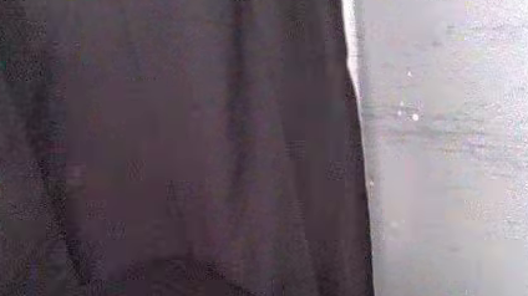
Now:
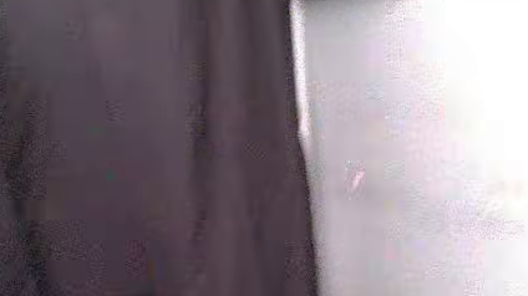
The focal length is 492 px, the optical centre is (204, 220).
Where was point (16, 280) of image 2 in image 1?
[45, 241]
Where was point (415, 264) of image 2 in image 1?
[484, 211]
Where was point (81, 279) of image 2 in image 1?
[113, 239]
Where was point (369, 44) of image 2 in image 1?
out of view
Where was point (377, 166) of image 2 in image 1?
[440, 100]
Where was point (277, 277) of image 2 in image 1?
[324, 232]
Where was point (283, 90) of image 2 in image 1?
[327, 19]
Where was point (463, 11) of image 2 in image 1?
out of view
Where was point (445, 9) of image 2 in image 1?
out of view
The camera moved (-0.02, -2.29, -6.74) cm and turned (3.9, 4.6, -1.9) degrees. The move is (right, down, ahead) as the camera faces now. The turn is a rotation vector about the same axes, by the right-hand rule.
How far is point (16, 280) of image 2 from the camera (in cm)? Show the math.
Same point in image 1: (45, 241)
Lens distortion: small
Without the rotation = (45, 241) rotated by (-3.9, -4.6, 1.9) degrees = (-2, 270)
Parallax in x = -2 − 16 = -18 px
Pixels from centre = -2 − 204 = -206 px
Depth = (focal length × move right − pixels from centre × move ahead) ÷ parallax = (492 × (-0.02) − (-206) × (-6.74)) ÷ (-18) = (-9.84 − 1388.44) ÷ (-18) = -1398.28 ÷ (-18) = 77.7 cm
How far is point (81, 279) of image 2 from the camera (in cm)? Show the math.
Same point in image 1: (113, 239)
Lens distortion: small
Without the rotation = (113, 239) rotated by (-3.9, -4.6, 1.9) degrees = (70, 270)
Parallax in x = 70 − 81 = -11 px
Pixels from centre = 70 − 204 = -134 px
Depth = (focal length × move right − pixels from centre × move ahead) ÷ parallax = (492 × (-0.02) − (-134) × (-6.74)) ÷ (-11) = (-9.84 − 903.16) ÷ (-11) = -913 ÷ (-11) = 83.0 cm
